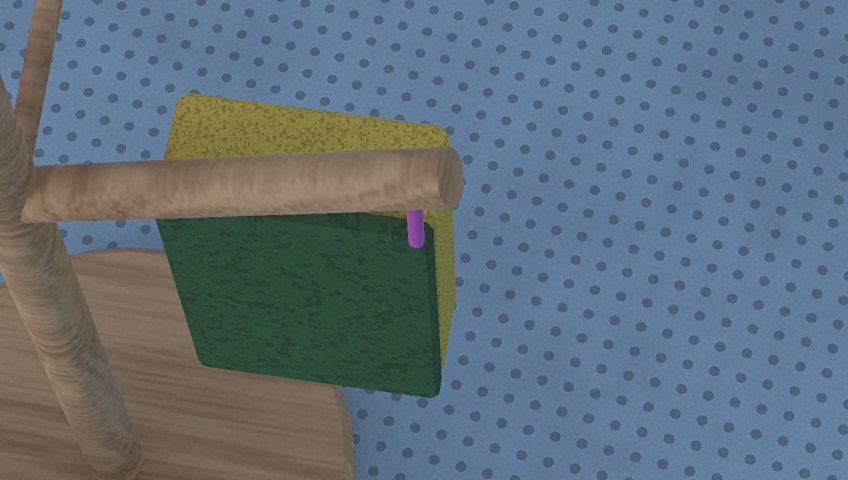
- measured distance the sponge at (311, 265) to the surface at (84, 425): 14.0 centimeters
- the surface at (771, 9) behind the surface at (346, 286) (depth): 23.2 centimeters
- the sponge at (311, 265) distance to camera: 55.2 centimeters
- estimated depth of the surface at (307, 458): 71.5 centimeters
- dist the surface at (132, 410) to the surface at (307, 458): 5.5 centimeters
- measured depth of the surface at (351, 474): 71.6 centimeters
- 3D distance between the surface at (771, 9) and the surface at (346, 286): 28.1 centimeters
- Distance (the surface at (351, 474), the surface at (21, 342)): 11.0 centimeters
